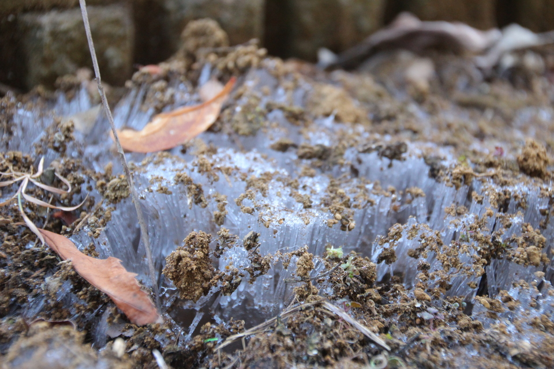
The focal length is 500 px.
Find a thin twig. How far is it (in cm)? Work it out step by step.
Position in the image: (311, 278)
Edge pixels: (285, 282), (340, 265)
Apparent span = sqrt((340 - 285)^2 + (282 - 265)^2) = 58 px
Actual span: about 1.8 cm
Distance from the camera = focal length * actual span / apparent span = 500 * 1.8 / 58 = 15.5 cm
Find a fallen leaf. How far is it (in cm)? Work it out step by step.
Position in the image: (418, 40)
Edge pixels: (330, 60), (500, 31)
Apparent span = sqrt((500 - 330)^2 + (60 - 31)^2) = 172 px
Actual span: about 11.0 cm
Distance from the camera = focal length * actual span / apparent span = 500 * 11.0 / 172 = 32.0 cm
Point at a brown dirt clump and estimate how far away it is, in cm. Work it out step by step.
Position in the image: (192, 267)
Edge pixels: (190, 299), (194, 232)
Apparent span = sqrt((194 - 190)^2 + (299 - 232)^2) = 67 px
Actual span: about 2.1 cm
Distance from the camera = focal length * actual span / apparent span = 500 * 2.1 / 67 = 15.7 cm
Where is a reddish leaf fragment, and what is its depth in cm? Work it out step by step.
Position in the image: (107, 279)
Edge pixels: (39, 228), (161, 320)
Apparent span = sqrt((161 - 39)^2 + (320 - 228)^2) = 153 px
Actual span: about 4.7 cm
Distance from the camera = focal length * actual span / apparent span = 500 * 4.7 / 153 = 15.4 cm
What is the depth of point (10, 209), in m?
0.168
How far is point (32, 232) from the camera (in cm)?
16.6
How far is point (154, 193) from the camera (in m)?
0.171
